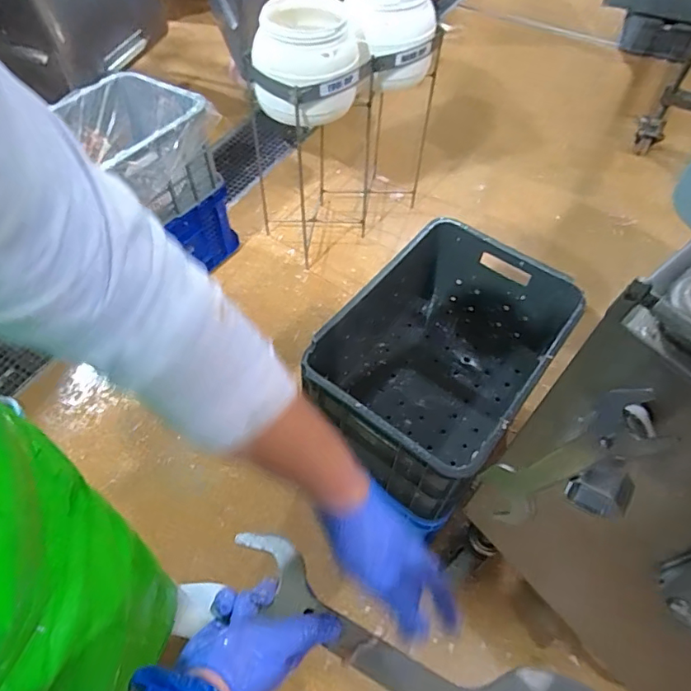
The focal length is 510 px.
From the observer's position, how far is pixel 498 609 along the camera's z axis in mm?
1188

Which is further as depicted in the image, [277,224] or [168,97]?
[277,224]

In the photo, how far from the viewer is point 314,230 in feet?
5.76

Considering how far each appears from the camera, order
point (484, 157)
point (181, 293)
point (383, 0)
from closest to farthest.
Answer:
point (181, 293) < point (383, 0) < point (484, 157)

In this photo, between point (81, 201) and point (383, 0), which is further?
point (383, 0)

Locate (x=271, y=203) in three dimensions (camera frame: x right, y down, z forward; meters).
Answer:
(-0.289, -0.556, 1.965)

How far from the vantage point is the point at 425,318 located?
131.0 cm

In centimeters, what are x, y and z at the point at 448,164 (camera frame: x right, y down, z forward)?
(42.2, -74.3, 209.5)

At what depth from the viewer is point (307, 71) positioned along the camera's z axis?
1.19 m

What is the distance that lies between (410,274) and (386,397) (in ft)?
0.93

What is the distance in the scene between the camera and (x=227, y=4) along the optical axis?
1809 mm

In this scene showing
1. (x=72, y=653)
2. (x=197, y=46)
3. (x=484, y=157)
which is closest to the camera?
(x=72, y=653)

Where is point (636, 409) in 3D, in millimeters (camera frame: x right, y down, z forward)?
(275, 60, 498)

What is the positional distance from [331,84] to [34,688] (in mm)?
1239

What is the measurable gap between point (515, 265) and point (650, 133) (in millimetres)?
1458

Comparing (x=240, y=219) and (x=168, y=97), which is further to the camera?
(x=240, y=219)

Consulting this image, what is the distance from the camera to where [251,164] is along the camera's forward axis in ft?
6.22

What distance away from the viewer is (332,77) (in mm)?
1212

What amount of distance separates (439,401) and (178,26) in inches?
91.90

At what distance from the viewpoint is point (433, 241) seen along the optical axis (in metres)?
1.19

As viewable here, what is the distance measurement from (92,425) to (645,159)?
2284 millimetres

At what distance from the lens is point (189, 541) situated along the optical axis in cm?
119.1

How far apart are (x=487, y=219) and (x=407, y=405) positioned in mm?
1028
